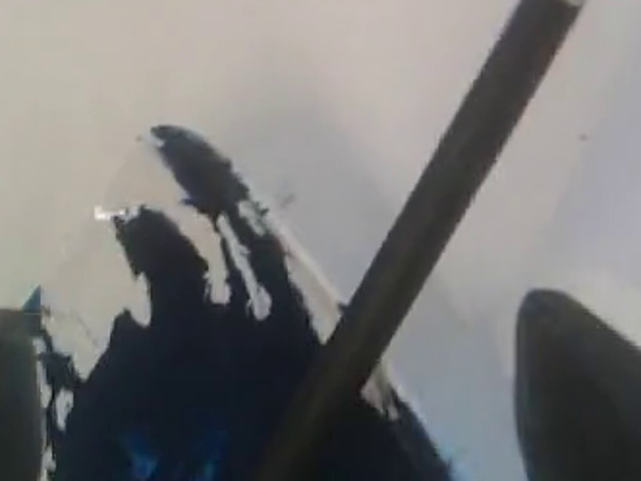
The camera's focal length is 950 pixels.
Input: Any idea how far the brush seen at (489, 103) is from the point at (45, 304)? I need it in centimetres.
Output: about 19.7 cm
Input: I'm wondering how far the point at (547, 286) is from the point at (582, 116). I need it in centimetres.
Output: about 3.6 cm
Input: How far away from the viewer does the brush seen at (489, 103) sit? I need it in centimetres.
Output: about 21.2 cm
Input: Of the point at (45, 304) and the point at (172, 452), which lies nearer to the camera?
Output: the point at (172, 452)
